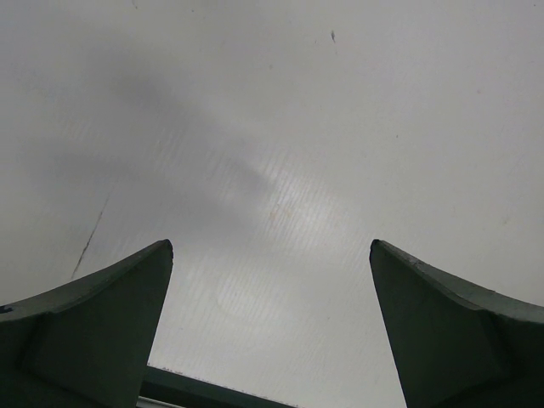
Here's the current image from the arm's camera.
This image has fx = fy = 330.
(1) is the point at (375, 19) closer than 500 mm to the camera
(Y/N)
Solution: Y
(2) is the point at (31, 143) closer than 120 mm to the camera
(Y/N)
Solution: N
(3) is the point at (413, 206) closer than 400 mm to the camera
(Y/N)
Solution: Y
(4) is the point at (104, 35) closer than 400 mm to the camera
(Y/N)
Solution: Y
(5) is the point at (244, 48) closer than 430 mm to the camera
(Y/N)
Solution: Y
